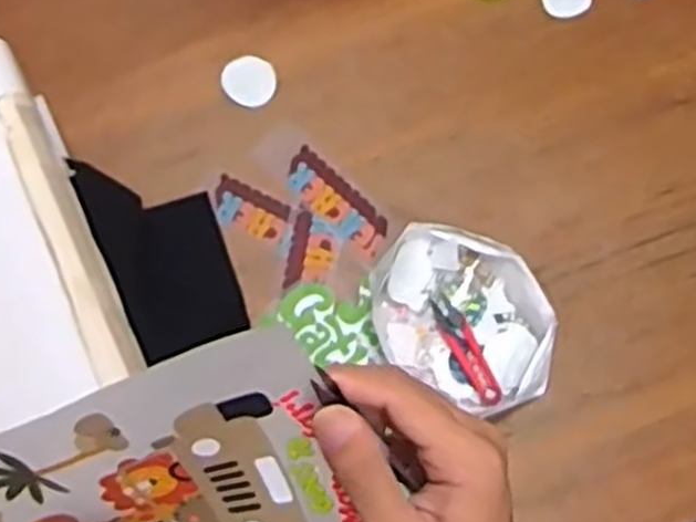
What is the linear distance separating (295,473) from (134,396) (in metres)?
0.076

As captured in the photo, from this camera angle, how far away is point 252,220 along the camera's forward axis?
0.930 metres

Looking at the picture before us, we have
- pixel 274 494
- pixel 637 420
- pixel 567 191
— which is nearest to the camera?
pixel 274 494

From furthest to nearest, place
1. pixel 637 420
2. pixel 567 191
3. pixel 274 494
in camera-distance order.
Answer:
pixel 567 191, pixel 637 420, pixel 274 494

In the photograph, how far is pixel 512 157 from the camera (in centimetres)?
96.7

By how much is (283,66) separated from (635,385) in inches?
20.12

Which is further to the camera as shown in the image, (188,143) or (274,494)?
(188,143)

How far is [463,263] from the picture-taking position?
0.899m

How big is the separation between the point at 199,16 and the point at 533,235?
45.6cm

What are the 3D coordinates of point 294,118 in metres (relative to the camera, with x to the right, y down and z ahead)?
(-0.059, -0.156, 0.971)

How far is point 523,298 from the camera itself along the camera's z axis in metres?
0.870

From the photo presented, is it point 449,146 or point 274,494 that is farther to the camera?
point 449,146

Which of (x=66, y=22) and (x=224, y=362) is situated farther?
(x=66, y=22)

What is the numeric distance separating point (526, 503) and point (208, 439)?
58.3 centimetres

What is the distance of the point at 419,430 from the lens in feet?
1.080

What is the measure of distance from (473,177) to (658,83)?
0.246 m

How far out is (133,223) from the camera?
2.961ft

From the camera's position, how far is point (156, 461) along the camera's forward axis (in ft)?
1.111

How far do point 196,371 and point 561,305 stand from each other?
0.655 m

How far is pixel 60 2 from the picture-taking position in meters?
1.013

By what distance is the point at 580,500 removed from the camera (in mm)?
842

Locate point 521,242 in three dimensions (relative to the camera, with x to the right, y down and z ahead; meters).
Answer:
(0.182, -0.018, 0.930)

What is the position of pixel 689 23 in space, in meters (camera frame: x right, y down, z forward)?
(0.393, -0.272, 1.029)
